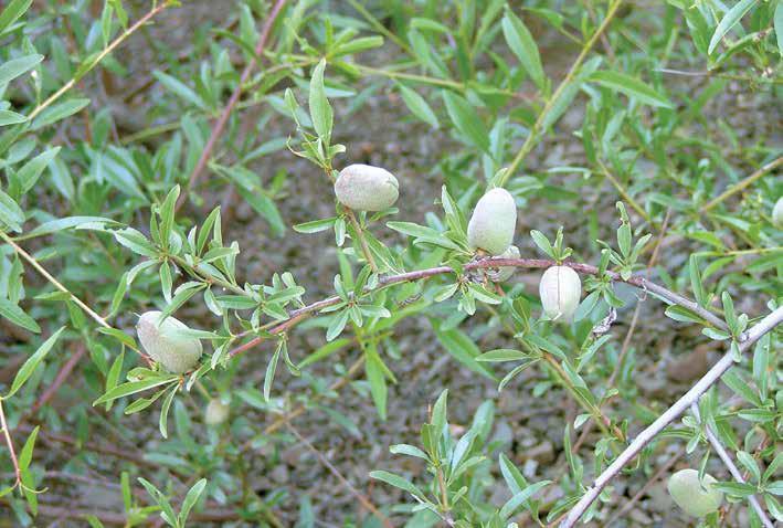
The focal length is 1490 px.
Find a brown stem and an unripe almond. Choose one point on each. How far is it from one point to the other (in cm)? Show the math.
Brown stem: pixel (480, 266), depth ≈ 54.7 cm
Unripe almond: pixel (493, 222), depth ≈ 53.5 cm
Offset in the image plane ≈ 1.6 cm
Depth offset = 54.7 − 53.5 = 1.2 cm
Distance = √(offset in the image plane² + depth offset²) = √(1.6² + 1.2²) = 2.0 cm
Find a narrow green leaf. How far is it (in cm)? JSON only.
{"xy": [134, 388], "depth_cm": 55.8}
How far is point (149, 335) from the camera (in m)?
0.555
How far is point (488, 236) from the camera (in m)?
0.538
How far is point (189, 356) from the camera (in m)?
0.559
